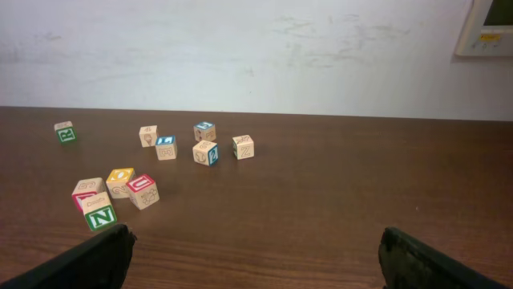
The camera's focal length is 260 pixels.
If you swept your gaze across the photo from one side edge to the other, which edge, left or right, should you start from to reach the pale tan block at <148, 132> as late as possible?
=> Right
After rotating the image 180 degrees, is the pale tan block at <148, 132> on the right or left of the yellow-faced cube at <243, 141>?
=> Right
